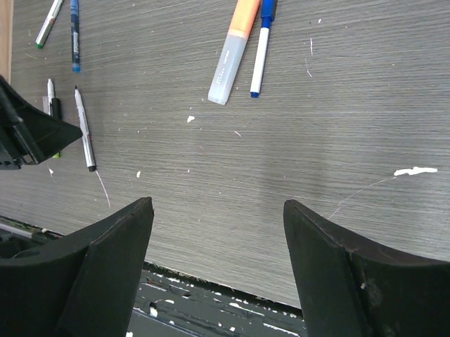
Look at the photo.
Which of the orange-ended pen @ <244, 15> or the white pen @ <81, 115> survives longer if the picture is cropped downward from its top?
the white pen
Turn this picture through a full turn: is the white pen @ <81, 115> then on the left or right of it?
left
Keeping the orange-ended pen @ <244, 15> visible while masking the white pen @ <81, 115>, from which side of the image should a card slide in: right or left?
left
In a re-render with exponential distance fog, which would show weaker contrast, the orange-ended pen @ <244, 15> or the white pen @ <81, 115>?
the white pen
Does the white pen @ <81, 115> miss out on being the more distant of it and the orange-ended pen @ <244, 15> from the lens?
no
